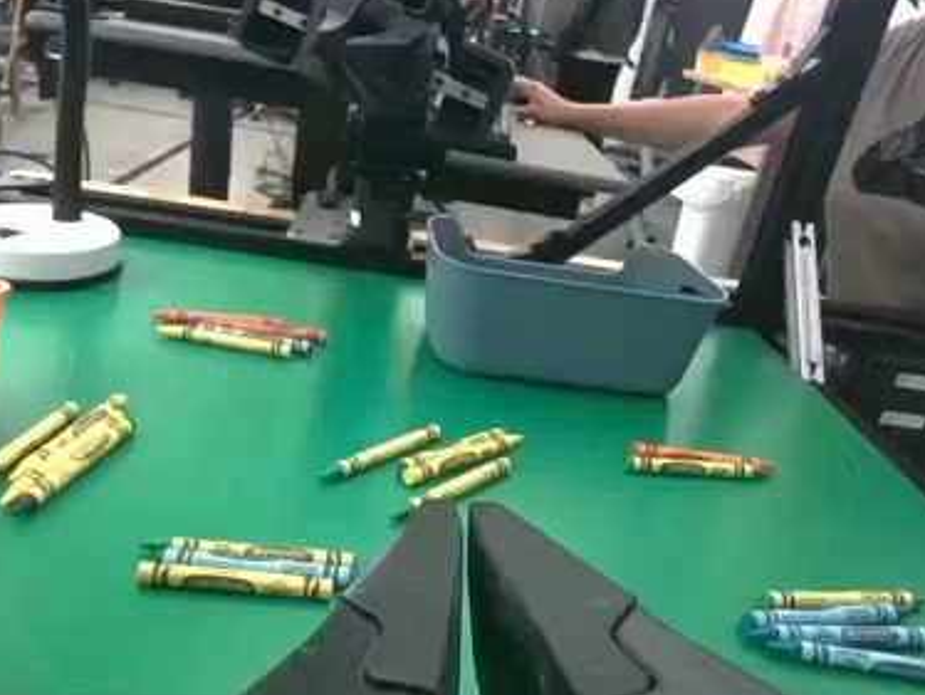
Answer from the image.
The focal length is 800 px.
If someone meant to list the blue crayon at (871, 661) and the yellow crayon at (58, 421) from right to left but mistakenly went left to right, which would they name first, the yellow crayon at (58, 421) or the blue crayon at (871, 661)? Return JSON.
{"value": "the yellow crayon"}
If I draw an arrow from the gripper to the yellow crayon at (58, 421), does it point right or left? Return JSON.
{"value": "left"}
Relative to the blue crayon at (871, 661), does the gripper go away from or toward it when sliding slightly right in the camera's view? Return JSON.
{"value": "toward"}
